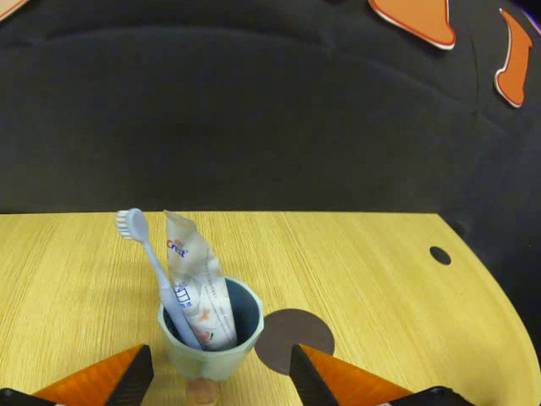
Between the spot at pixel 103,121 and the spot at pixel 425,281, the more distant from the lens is the spot at pixel 425,281.
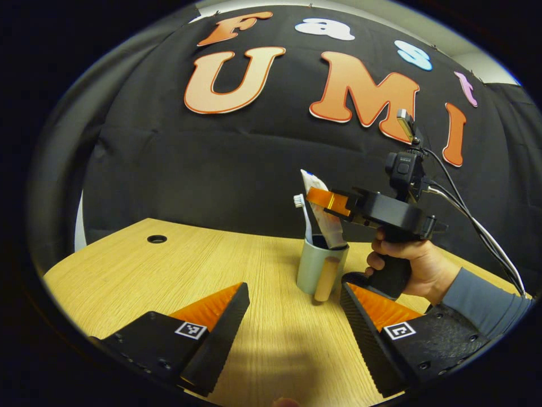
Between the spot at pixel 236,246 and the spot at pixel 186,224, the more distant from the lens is the spot at pixel 186,224.
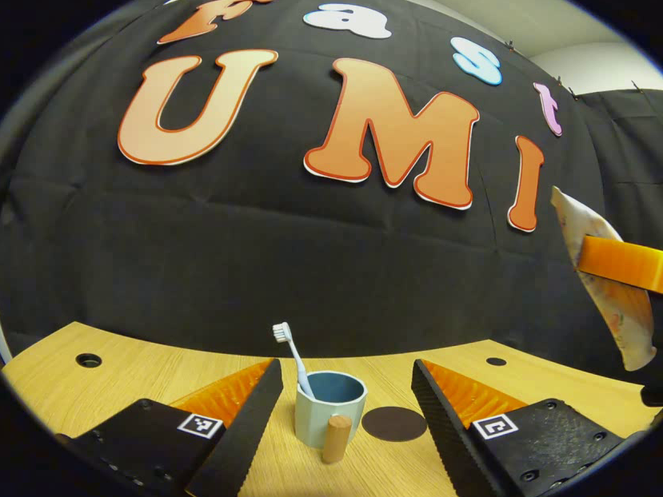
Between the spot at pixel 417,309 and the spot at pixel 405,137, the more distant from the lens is the spot at pixel 417,309.
